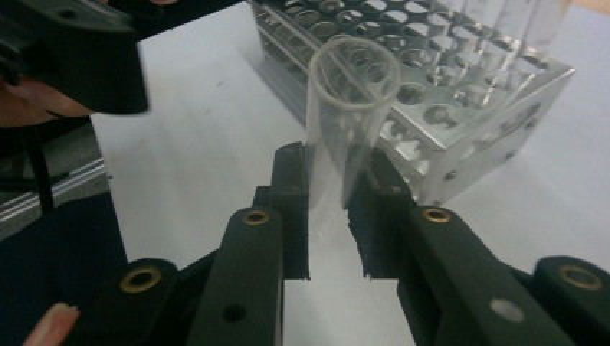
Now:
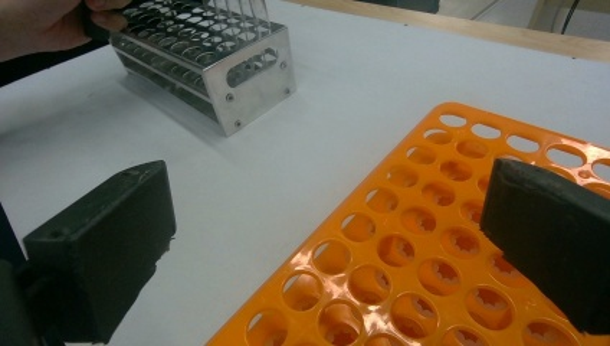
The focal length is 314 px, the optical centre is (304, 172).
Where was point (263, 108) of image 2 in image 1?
[475, 179]
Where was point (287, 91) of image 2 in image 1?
[510, 154]
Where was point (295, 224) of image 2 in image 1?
out of view
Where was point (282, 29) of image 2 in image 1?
[567, 74]
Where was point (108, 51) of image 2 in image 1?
[238, 13]
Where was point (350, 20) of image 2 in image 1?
[594, 22]
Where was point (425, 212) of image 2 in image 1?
out of view
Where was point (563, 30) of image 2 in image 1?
out of view
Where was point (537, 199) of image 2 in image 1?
on the gripper
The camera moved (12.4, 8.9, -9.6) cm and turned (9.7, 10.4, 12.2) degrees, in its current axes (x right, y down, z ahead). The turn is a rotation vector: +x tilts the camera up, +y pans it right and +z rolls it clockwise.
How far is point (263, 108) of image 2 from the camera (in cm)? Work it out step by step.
In image 1: (475, 179)
Lens distortion: small
Without the rotation = (475, 179) rotated by (-9.7, -10.4, -12.2) degrees = (412, 202)
Disparity in x = 412 - 263 = 149 px
Pixels from centre = 412 - 304 = 108 px
Depth = (focal length · move right - pixels from centre · move ahead) / disparity = (314 · 12.4 - 108 · (-9.6)) / 149 = (3893.6 - (-1036.8)) / 149 = 4930.4 / 149 = 33.1 cm
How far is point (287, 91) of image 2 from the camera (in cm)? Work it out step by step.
In image 1: (510, 154)
Lens distortion: small
Without the rotation = (510, 154) rotated by (-9.7, -10.4, -12.2) degrees = (434, 173)
Disparity in x = 434 - 287 = 147 px
Pixels from centre = 434 - 304 = 130 px
Depth = (focal length · move right - pixels from centre · move ahead) / disparity = (314 · 12.4 - 130 · (-9.6)) / 147 = (3893.6 - (-1248)) / 147 = 5141.6 / 147 = 35.0 cm
